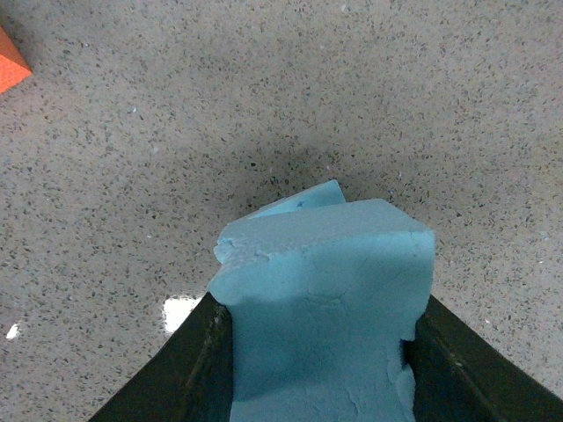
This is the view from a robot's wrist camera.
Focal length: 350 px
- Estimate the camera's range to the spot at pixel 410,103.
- Approximately 233 mm
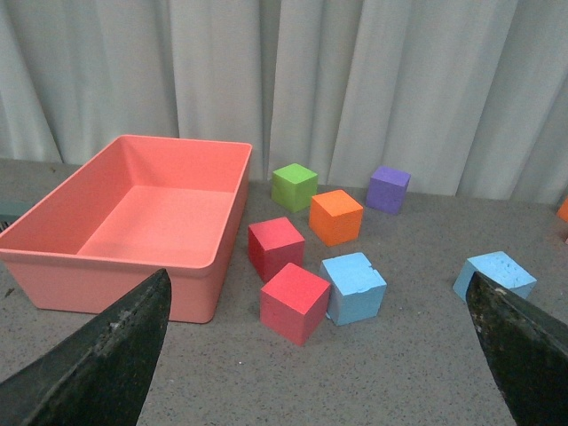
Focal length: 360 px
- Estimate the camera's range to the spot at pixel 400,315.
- Approximately 453 mm
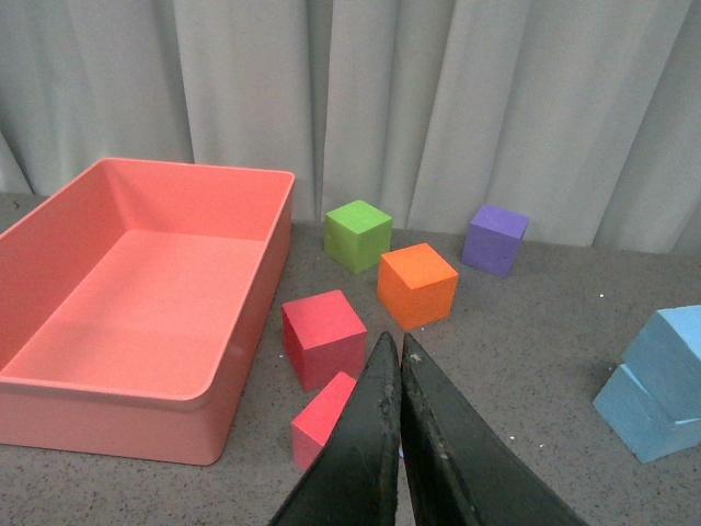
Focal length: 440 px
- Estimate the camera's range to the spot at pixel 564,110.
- Approximately 514 mm
